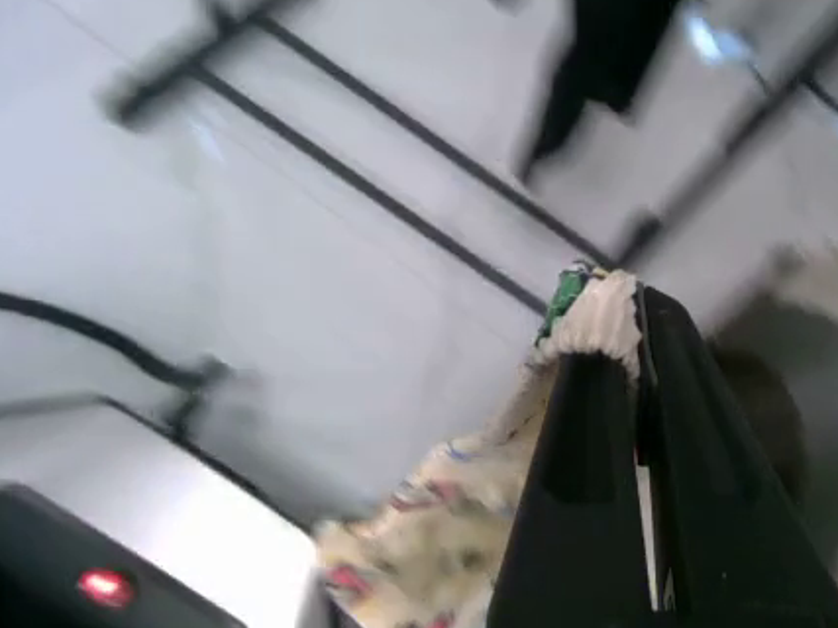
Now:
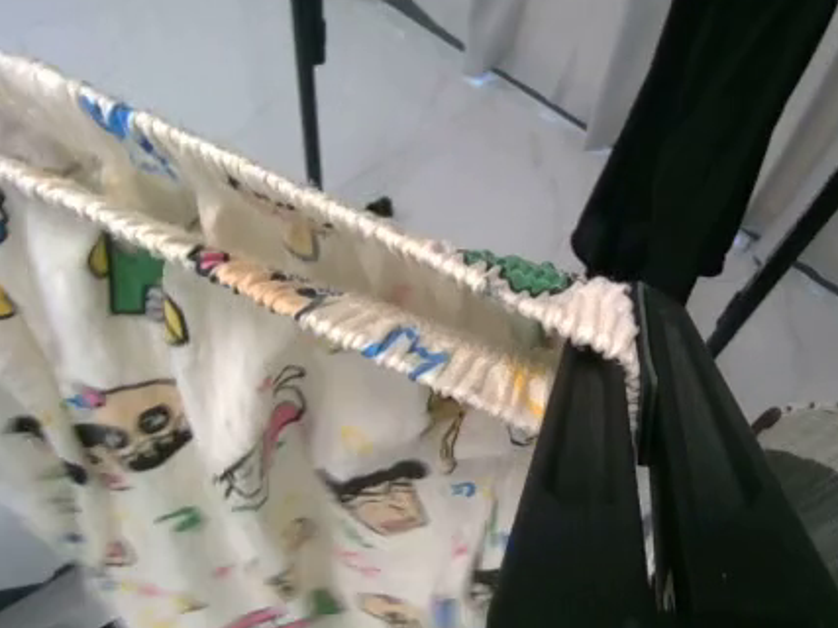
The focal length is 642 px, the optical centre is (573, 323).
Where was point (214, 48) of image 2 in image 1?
out of view
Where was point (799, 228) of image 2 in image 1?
out of view
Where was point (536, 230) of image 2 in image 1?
[493, 21]
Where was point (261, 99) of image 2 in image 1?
out of view
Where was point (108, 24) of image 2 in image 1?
out of view
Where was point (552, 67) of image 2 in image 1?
out of view
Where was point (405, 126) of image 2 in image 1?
out of view
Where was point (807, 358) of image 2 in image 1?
[799, 187]
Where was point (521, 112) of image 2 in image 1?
out of view
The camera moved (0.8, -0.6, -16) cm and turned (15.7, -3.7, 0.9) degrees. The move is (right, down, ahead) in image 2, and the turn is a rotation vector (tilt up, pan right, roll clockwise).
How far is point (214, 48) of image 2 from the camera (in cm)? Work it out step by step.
In image 1: out of view, so can't triangulate
Depth by eye ≈ 151.5 cm
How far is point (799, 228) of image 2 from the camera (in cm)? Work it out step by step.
In image 1: out of view, so can't triangulate
Depth by eye ≈ 68.6 cm
